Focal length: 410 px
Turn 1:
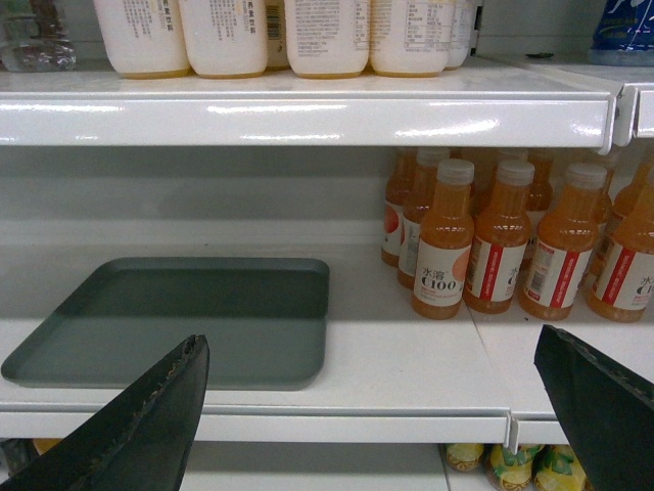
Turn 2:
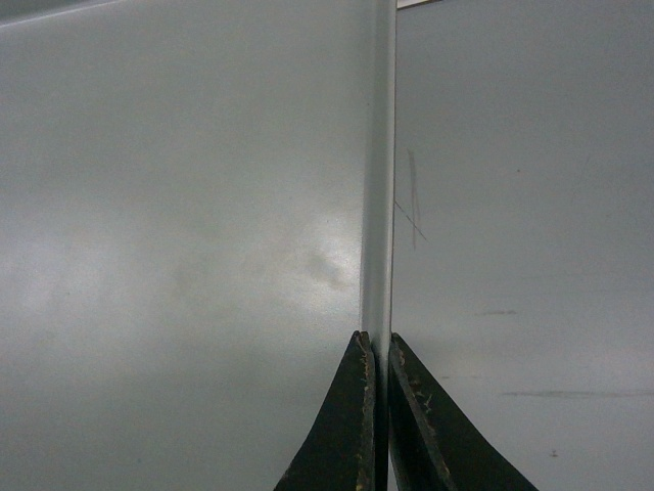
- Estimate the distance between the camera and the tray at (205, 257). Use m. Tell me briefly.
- 0.125 metres, roughly.
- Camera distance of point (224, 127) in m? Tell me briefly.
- 0.139 metres from the camera.
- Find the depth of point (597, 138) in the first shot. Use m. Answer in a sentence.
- I'd say 0.259 metres.
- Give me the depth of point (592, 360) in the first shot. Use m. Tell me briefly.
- Looks like 0.085 metres.
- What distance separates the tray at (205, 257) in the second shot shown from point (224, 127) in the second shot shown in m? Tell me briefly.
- ~0.046 metres
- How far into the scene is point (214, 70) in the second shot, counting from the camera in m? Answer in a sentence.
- Point (214, 70) in the second shot sits about 0.148 metres away.
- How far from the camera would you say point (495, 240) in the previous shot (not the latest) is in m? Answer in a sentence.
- Its depth is about 0.485 metres.
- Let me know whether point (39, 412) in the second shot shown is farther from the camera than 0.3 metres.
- no
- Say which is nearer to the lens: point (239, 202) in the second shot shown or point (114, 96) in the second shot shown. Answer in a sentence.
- The nearer one is point (239, 202) in the second shot shown.
